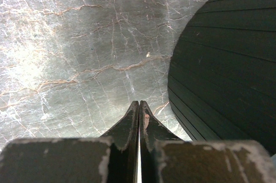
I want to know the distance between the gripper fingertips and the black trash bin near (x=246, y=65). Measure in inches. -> about 3 inches
